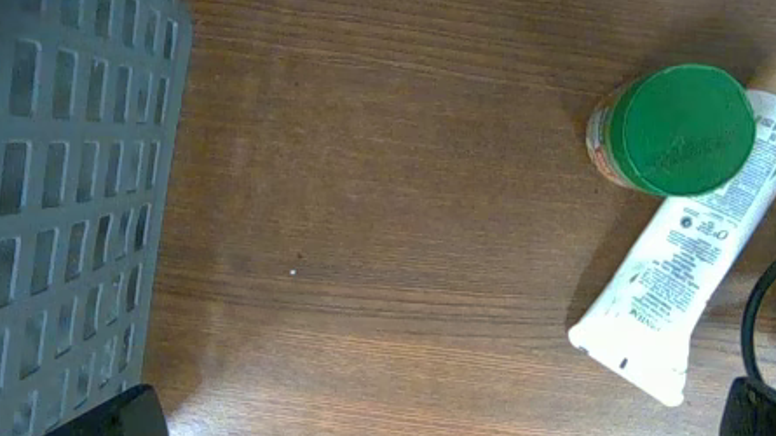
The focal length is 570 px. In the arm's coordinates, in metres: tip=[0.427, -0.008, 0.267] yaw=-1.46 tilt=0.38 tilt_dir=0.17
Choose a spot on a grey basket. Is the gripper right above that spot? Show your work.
Grey basket: at (40, 21)
Going straight down, the gripper lands at: (458, 234)
Error right in the image ≈ -0.150 m
Error up in the image ≈ 0.094 m
Image right, in the arm's axes = (cos(yaw), sin(yaw)) = (cos(-1.46), sin(-1.46)) = (0.111, -0.994)
Image up, in the arm's axes = (-sin(yaw), cos(yaw)) = (0.994, 0.111)
Move = error right * image right + error up * image up = -0.150 * (0.111, -0.994) + 0.094 * (0.994, 0.111) = (0.077, 0.160) m
Target = tip + move = (0.427, -0.008) + (0.077, 0.160) = (0.504, 0.152) m
Distance to move = sqrt(0.077^2 + 0.160^2) = 0.178 m
Lined up (within 0.02 m)? 0.178 >= 0.02, so no
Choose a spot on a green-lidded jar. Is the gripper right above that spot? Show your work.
Green-lidded jar: at (673, 124)
Going straight down, the gripper lands at: (458, 234)
Error right in the image ≈ 0.107 m
Error up in the image ≈ 0.065 m
Image right, in the arm's axes = (cos(yaw), sin(yaw)) = (cos(-1.46), sin(-1.46)) = (0.111, -0.994)
Image up, in the arm's axes = (-sin(yaw), cos(yaw)) = (0.994, 0.111)
Move = error right * image right + error up * image up = 0.107 * (0.111, -0.994) + 0.065 * (0.994, 0.111) = (0.076, -0.099) m
Target = tip + move = (0.427, -0.008) + (0.076, -0.099) = (0.503, -0.107) m
Distance to move = sqrt(0.076^2 + (-0.099)^2) = 0.125 m
Lined up (within 0.02 m)? 0.125 >= 0.02, so no
